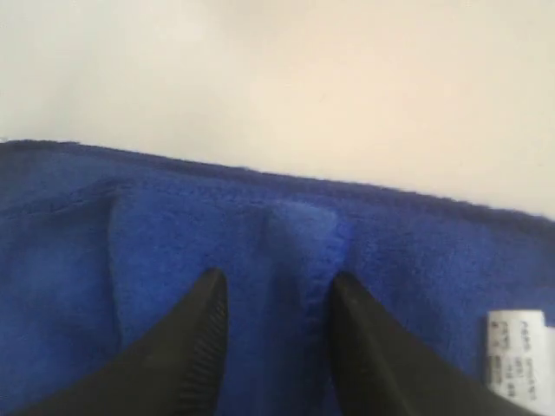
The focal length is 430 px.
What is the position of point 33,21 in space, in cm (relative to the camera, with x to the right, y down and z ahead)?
(-15.1, -10.5, 26.8)

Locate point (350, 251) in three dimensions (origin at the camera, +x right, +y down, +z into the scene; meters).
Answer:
(0.021, 0.018, 0.121)

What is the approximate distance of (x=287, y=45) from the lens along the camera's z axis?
174 mm

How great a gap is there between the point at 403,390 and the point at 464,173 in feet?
0.27

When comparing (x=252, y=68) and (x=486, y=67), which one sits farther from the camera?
(x=252, y=68)

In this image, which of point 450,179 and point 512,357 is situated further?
point 450,179

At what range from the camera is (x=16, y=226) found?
0.568ft

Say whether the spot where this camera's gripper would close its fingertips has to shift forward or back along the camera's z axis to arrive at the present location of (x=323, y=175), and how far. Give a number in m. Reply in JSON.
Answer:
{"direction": "forward", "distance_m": 0.029}

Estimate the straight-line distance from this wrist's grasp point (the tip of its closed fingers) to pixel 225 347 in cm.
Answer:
1.9

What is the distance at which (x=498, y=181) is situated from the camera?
12.4 cm

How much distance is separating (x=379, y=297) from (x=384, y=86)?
75mm

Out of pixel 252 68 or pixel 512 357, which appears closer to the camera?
pixel 512 357

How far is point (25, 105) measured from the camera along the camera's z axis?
0.796ft

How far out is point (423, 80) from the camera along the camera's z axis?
0.472ft

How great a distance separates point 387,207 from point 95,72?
174 millimetres

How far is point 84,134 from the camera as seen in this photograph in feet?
0.70

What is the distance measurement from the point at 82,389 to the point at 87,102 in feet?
0.61

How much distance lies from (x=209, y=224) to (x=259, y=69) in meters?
0.07

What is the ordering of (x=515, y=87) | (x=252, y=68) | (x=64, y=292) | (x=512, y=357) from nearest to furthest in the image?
(x=512, y=357) < (x=515, y=87) < (x=64, y=292) < (x=252, y=68)

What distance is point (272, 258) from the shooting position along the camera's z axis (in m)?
0.12

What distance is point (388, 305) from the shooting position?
0.11m

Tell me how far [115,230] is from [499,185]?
12.1cm

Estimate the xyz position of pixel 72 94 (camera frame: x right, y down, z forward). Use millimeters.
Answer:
(-108, -51, 227)

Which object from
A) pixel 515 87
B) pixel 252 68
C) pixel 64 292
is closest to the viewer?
pixel 515 87

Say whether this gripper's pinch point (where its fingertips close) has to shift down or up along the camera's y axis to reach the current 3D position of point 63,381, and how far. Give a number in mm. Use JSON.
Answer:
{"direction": "down", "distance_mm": 31}

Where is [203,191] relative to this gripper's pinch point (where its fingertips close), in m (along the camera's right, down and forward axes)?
(-0.024, -0.031, 0.025)

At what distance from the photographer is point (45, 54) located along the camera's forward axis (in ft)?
0.82
